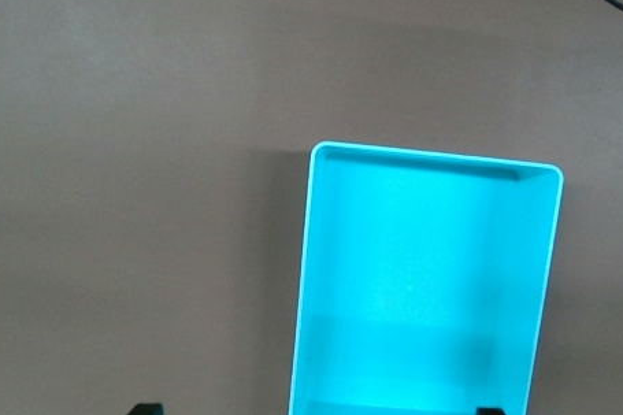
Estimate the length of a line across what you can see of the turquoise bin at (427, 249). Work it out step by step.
Real size ≈ 26.5 cm
Opposite edges: (300, 298), (540, 320)
Size in pixels = sqrt((540 - 300)^2 + (320 - 298)^2) = 241 px
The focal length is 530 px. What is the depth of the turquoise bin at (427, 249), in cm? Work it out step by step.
Depth = focal length * real size / size in pixels = 530 * 26.5 / 241 = 58.3 cm
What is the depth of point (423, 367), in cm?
63.5
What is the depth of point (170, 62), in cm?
57.1
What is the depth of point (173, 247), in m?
0.602
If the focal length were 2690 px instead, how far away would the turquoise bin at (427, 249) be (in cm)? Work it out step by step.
Depth = focal length * real size / size in pixels = 2690 * 26.5 / 241 = 295.8 cm
